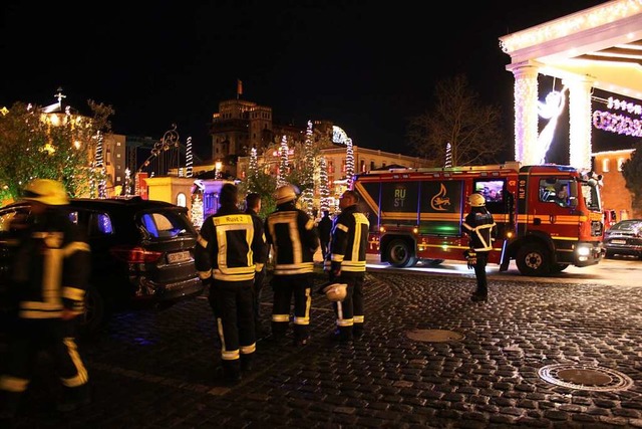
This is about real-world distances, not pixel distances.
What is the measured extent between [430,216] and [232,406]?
11.9 metres

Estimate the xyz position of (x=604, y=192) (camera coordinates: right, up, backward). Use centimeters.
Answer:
(2309, 180, -4503)

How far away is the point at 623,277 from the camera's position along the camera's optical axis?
1384 cm

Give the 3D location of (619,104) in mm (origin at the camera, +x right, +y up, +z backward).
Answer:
(12816, 4696, -23734)

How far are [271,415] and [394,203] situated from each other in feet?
41.1

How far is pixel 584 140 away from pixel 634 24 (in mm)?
7229

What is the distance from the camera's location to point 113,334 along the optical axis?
24.7 ft

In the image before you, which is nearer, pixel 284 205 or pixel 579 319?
pixel 284 205

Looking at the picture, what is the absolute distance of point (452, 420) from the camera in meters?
4.49

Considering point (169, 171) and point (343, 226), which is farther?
point (169, 171)

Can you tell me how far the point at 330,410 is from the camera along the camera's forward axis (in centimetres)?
473

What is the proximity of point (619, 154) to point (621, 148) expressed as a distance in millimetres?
768

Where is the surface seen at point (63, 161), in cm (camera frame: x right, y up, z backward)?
(-839, 173, -1803)

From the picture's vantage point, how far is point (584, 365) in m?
5.95

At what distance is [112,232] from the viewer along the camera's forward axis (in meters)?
7.32

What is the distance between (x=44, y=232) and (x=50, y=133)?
16.3 metres

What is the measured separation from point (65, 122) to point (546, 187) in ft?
56.6

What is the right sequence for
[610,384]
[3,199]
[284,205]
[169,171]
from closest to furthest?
1. [610,384]
2. [284,205]
3. [3,199]
4. [169,171]

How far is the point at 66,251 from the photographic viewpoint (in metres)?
4.37

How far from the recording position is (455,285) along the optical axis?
476 inches

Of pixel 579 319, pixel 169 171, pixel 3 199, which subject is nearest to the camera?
pixel 579 319

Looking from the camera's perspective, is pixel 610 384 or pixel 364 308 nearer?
pixel 610 384

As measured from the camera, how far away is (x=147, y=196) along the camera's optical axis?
3903 cm
